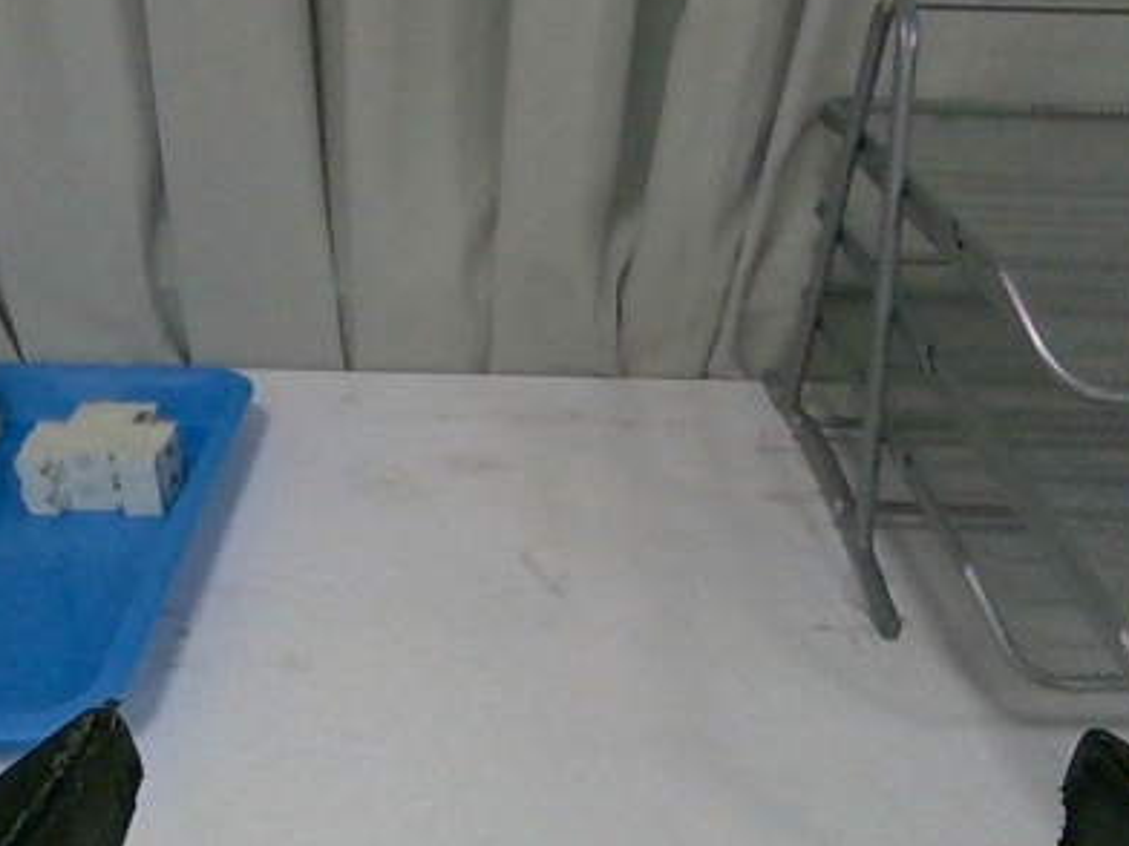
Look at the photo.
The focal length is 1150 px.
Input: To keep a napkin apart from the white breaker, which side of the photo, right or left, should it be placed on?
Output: right
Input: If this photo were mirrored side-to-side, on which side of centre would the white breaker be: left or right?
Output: right
